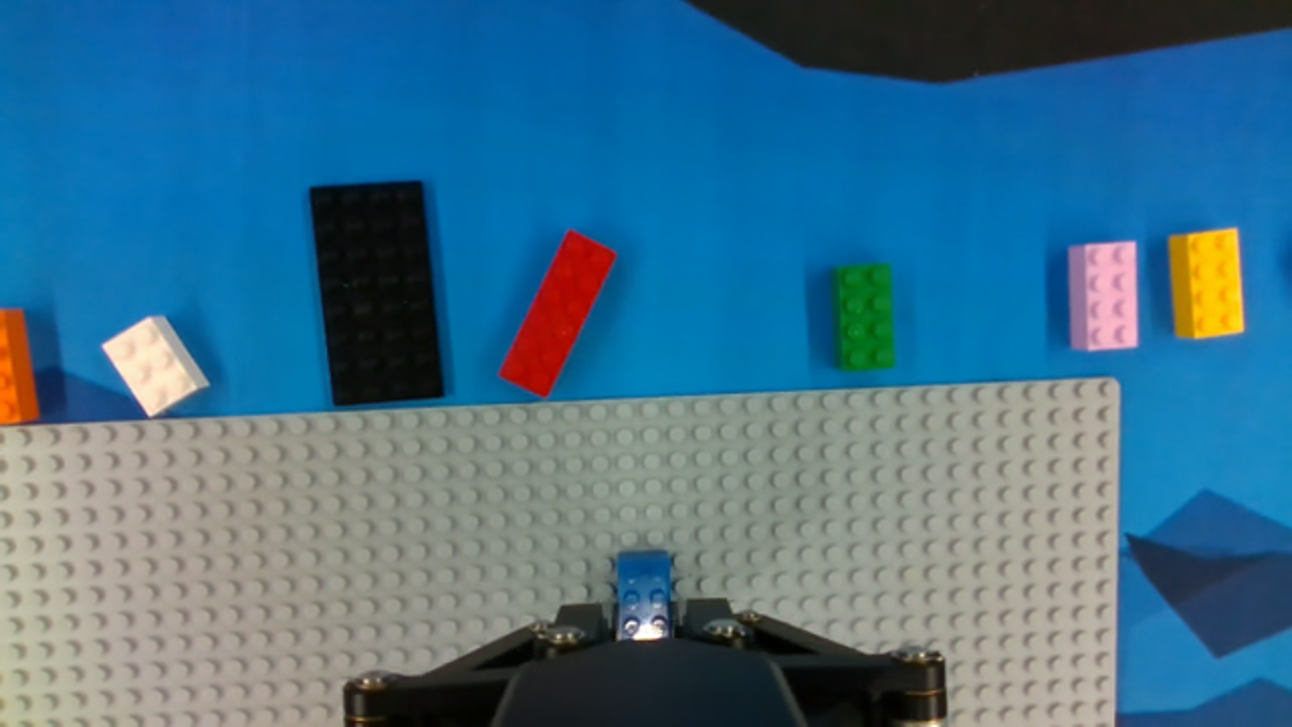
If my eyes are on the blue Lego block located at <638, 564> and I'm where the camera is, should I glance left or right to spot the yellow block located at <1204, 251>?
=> right
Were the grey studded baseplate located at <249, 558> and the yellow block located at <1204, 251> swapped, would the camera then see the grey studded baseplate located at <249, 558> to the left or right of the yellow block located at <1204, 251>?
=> right
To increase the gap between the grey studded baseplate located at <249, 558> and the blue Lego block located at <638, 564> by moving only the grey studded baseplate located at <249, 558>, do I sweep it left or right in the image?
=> left
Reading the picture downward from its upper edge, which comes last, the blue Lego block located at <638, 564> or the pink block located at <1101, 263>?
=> the blue Lego block
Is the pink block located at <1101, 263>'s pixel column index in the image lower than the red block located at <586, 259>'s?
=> no
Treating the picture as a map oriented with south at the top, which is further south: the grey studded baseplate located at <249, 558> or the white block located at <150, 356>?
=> the white block
